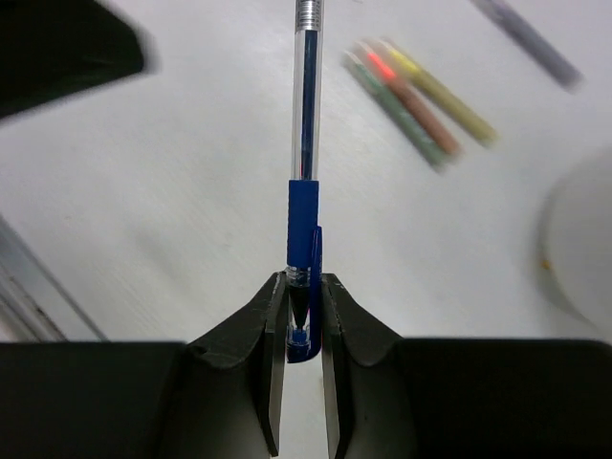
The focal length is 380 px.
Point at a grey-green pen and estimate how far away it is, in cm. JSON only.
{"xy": [404, 120], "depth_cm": 29.0}
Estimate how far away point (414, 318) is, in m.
0.29
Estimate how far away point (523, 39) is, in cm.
29.3
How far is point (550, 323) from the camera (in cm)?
28.7
